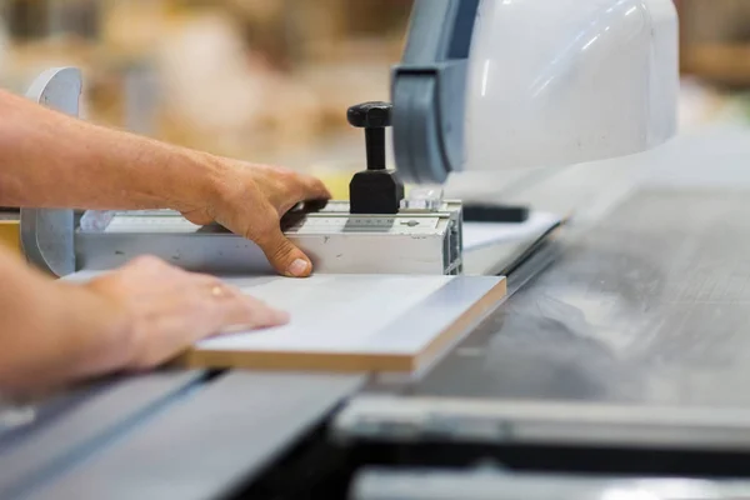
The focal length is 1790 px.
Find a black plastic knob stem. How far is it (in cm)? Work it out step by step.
Pixel: (376, 176)
Edge pixels: (370, 103), (376, 213)
Size in the image = √((376 − 370)² + (213 − 103)²) = 110 px
Real size ≈ 11.0 cm
Depth = focal length × real size / size in the image = 1790 × 11.0 / 110 = 179.0 cm
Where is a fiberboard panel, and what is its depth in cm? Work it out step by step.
Pixel: (354, 323)
Edge pixels: (179, 360), (499, 303)
Size in the image = √((499 − 179)² + (360 − 303)²) = 325 px
Real size ≈ 27.2 cm
Depth = focal length × real size / size in the image = 1790 × 27.2 / 325 = 149.8 cm
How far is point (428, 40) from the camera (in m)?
1.573
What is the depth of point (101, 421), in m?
1.287
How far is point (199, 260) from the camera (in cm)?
180.8
